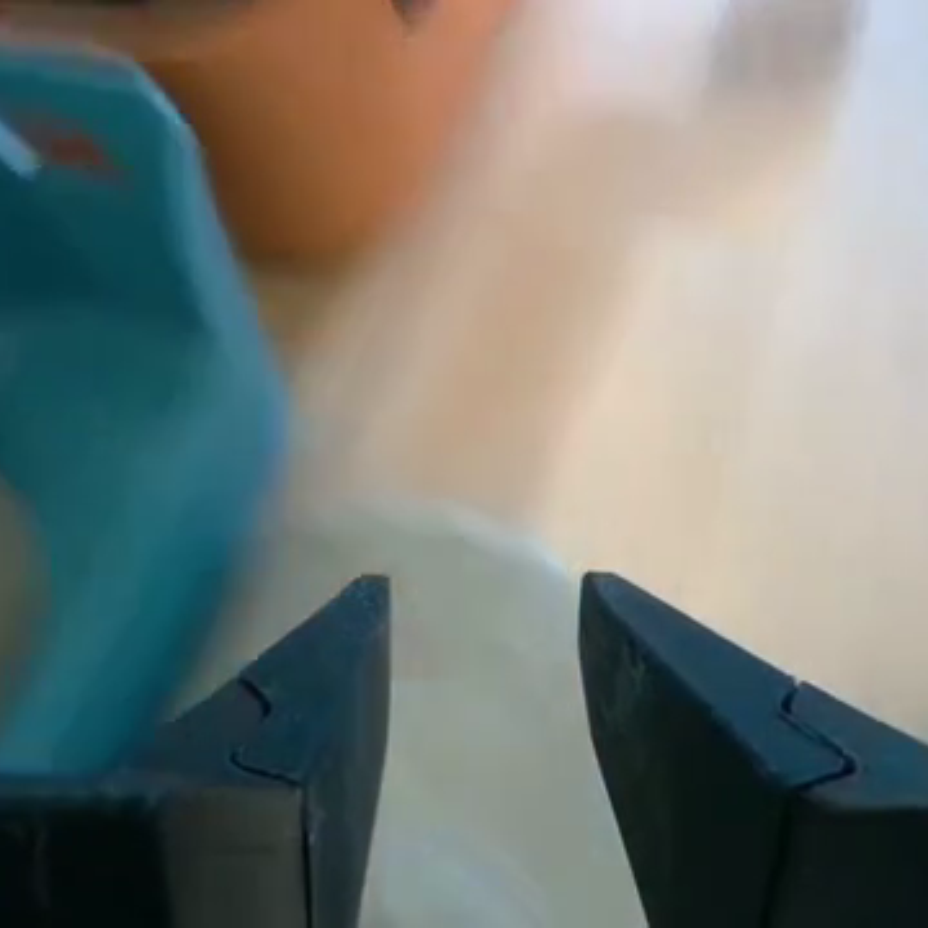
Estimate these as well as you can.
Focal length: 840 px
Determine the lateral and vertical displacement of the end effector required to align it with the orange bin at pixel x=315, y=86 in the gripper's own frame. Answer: Left: 3.1 cm; up: 7.7 cm.
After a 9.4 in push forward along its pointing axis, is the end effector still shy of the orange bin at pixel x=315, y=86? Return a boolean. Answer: False
